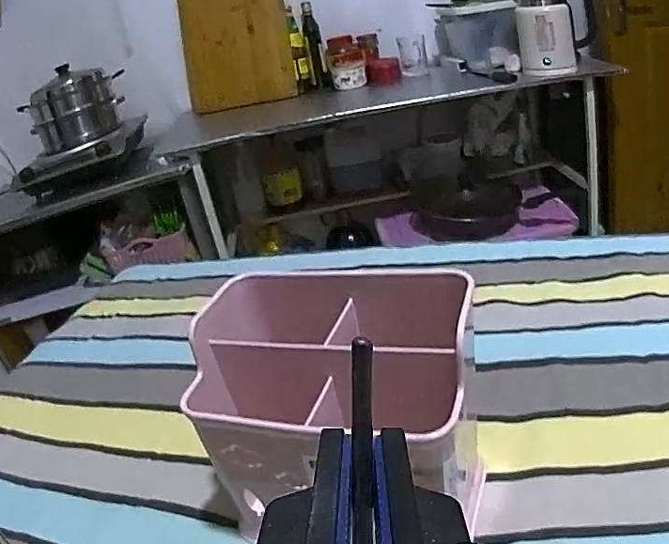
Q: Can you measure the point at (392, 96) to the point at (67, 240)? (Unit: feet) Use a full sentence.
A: The distance separating the point at (392, 96) and the point at (67, 240) is roughly 3.2 feet.
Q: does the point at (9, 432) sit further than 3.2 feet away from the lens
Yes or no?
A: no
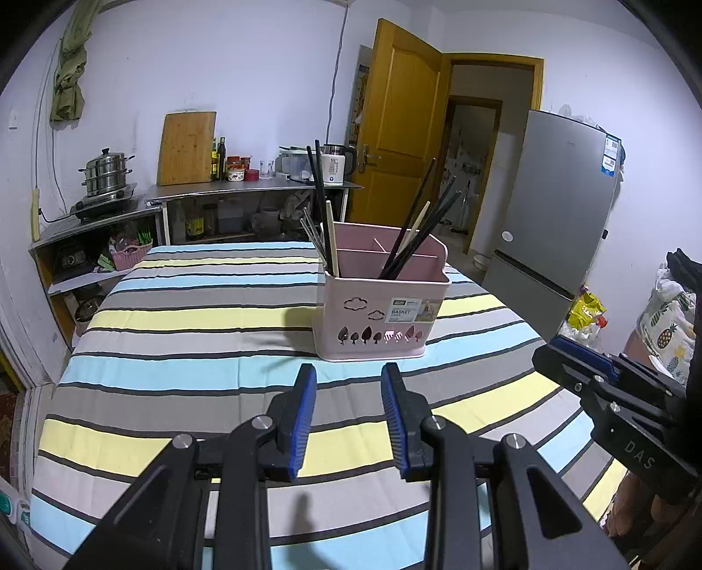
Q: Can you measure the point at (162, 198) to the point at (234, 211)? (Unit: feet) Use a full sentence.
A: The distance separating the point at (162, 198) and the point at (234, 211) is roughly 1.9 feet.
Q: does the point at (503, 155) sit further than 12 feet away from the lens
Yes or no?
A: no
